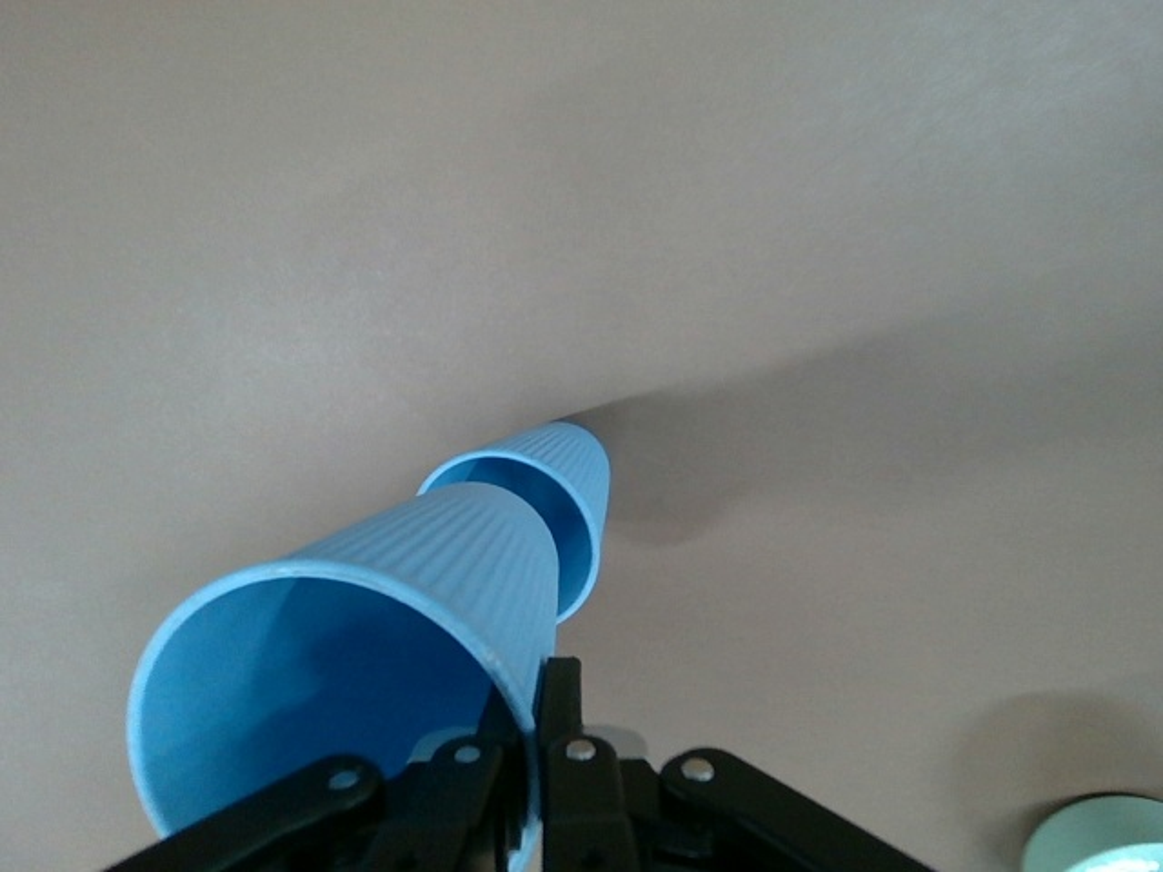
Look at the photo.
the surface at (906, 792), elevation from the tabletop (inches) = 0
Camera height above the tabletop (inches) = 15
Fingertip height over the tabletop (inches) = 9
